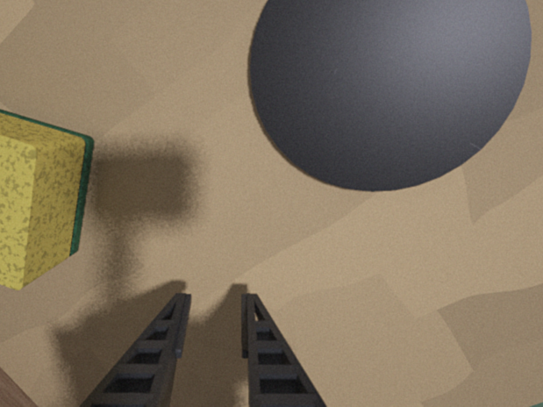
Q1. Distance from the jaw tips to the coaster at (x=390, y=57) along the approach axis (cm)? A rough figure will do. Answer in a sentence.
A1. The approach-axis offset between the TCP and the coaster at (x=390, y=57) is 2 centimetres.

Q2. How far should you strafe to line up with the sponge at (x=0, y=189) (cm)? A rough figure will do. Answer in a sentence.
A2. The lateral move that lines the hand up with the sponge at (x=0, y=189) is 8 centimetres to the left.

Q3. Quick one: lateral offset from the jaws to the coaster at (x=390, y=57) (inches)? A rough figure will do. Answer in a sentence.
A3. To be in line with the coaster at (x=390, y=57), the fingertips should slide 3 inches to the right.

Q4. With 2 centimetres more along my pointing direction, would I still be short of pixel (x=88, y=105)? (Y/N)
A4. Y

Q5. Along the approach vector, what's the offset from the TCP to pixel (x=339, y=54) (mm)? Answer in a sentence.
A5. The gripper's remaining advance to be level with pixel (x=339, y=54) is 24 millimetres.

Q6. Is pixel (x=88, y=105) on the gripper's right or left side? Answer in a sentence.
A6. Relative to the gripper, pixel (x=88, y=105) is on the left.

